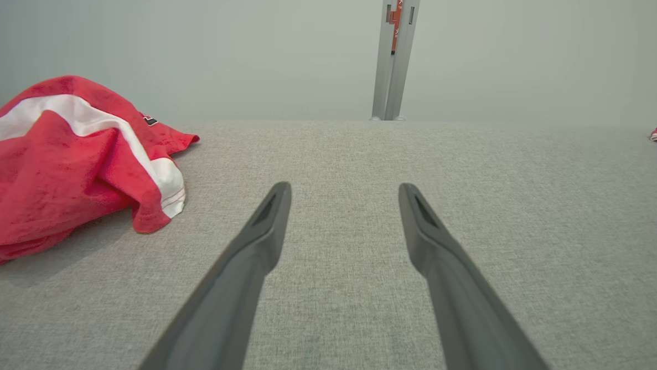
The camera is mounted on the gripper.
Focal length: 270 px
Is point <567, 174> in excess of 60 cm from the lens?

No.

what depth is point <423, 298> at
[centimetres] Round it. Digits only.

18

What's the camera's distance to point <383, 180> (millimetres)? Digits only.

270

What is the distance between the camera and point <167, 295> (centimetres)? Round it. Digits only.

18

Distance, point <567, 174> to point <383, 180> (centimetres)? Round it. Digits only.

21

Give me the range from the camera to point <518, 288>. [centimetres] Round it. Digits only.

18

